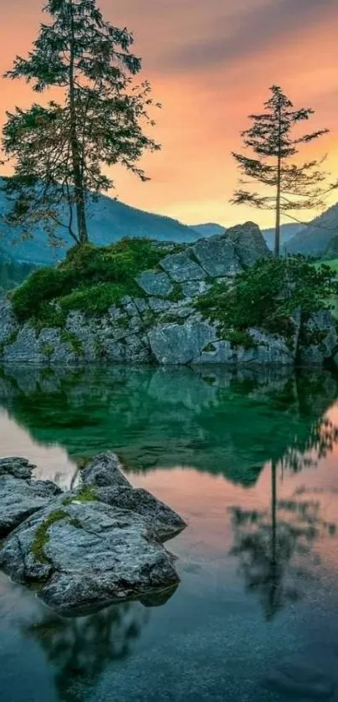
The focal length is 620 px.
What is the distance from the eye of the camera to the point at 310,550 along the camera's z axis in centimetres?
859

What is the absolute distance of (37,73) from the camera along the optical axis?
3744cm

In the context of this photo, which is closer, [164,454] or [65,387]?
[164,454]

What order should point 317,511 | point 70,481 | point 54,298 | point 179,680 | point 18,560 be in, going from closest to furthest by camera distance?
point 179,680 → point 18,560 → point 317,511 → point 70,481 → point 54,298

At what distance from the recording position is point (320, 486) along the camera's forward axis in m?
11.6

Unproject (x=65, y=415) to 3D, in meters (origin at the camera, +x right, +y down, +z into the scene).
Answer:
(-3.06, 1.90, 18.45)

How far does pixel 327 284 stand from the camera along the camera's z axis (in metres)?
31.8

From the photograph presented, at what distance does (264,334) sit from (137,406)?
1238cm

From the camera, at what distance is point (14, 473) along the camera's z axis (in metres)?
11.8

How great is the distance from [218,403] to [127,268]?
57.0ft

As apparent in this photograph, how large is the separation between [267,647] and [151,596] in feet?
5.49

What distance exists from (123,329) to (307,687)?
27667 mm

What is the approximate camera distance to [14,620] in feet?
22.8

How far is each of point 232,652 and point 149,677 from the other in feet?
2.90

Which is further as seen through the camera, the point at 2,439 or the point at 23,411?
the point at 23,411

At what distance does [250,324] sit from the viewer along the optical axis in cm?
3077

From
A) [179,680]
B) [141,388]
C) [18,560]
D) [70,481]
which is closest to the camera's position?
[179,680]

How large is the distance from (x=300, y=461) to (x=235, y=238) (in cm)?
2663

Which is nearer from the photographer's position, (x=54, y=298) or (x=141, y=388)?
(x=141, y=388)

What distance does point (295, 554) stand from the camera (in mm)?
8484

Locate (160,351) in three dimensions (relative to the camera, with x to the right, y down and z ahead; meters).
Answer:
(-0.42, 0.02, 31.27)

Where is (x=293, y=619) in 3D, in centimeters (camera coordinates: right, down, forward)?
(135, 293, 679)

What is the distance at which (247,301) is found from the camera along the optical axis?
1233 inches
